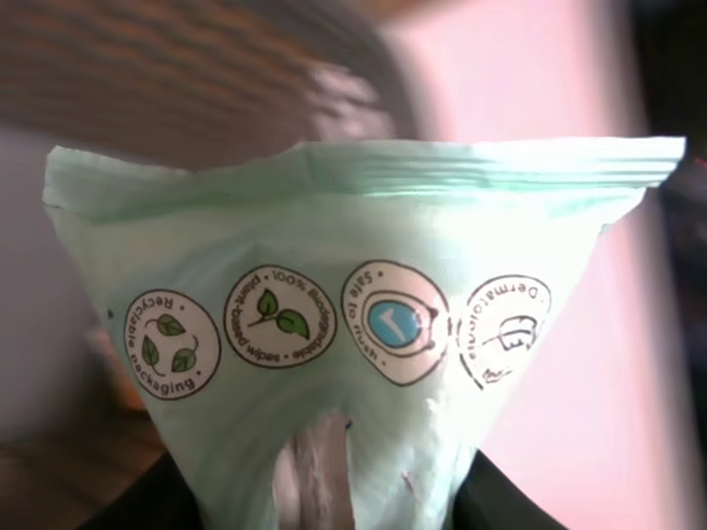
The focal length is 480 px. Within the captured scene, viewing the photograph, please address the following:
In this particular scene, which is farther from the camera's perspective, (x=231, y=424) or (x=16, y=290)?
(x=16, y=290)

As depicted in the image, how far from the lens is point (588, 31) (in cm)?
50.2

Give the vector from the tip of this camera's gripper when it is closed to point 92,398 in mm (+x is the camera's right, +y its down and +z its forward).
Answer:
(-189, 67, 250)

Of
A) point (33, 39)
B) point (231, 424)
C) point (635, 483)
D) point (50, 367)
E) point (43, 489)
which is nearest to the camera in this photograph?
point (231, 424)

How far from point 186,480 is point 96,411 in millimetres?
340

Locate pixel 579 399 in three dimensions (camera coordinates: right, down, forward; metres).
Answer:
(0.253, 0.151, 0.553)

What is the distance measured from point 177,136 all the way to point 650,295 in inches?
19.95

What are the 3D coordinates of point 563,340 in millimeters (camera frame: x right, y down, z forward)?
(237, 86, 561)

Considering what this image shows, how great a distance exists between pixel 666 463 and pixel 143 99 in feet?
2.008

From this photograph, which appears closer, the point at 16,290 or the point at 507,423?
the point at 16,290

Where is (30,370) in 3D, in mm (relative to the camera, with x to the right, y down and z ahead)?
(-227, 74, 317)

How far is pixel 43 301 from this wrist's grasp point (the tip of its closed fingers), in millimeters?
320

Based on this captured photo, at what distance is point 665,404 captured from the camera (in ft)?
1.728

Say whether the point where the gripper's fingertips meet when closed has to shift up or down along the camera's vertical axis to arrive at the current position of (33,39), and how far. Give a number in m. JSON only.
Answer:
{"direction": "up", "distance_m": 0.183}

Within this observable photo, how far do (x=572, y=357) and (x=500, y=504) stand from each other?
55.1 centimetres

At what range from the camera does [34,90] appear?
0.309 m

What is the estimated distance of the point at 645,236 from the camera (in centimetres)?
54.3

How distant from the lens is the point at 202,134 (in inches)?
15.20

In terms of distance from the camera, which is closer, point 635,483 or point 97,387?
point 97,387

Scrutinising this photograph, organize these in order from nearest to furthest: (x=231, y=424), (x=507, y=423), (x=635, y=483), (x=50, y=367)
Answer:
(x=231, y=424)
(x=50, y=367)
(x=635, y=483)
(x=507, y=423)

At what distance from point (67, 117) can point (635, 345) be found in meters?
0.581

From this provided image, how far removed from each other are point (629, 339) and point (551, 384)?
96 millimetres

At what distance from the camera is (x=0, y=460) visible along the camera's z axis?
28.2cm

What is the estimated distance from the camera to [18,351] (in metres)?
0.313

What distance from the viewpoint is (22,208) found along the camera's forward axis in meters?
0.326

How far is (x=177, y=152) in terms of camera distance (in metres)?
0.390

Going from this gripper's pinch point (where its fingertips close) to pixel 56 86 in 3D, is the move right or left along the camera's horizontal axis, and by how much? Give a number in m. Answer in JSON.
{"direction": "left", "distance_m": 0.197}
